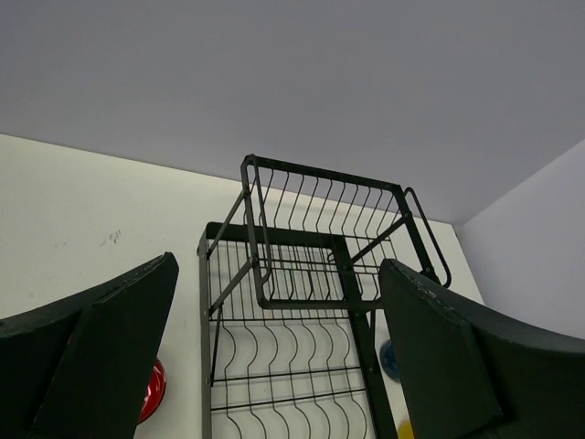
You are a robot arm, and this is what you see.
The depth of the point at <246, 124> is 65.0cm.
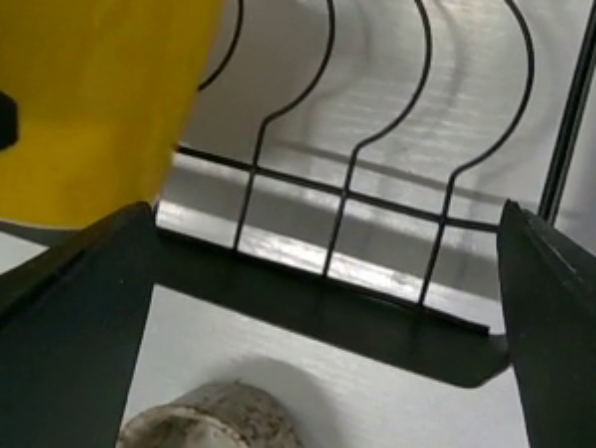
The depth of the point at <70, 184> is 22.8cm.
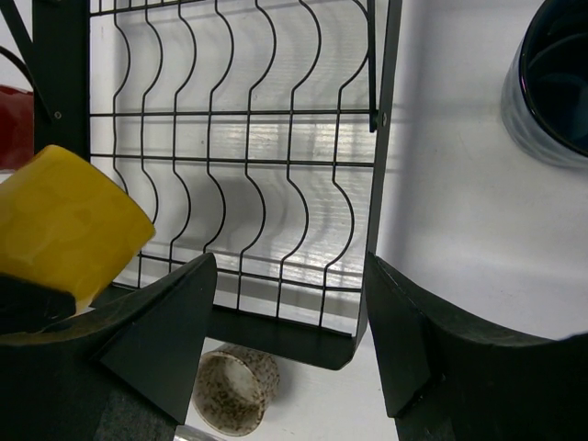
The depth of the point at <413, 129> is 25.6cm.
